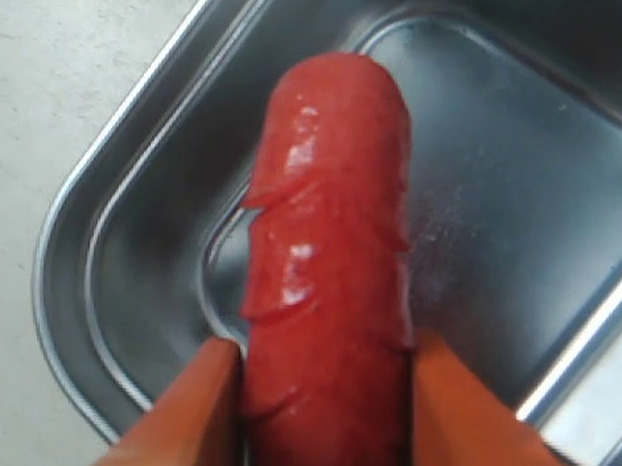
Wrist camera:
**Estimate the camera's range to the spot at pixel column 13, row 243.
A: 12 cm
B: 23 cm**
B

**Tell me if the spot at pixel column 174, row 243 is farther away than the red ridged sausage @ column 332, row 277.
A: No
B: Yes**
B

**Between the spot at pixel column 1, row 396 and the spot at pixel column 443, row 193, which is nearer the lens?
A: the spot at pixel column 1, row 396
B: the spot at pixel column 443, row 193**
B

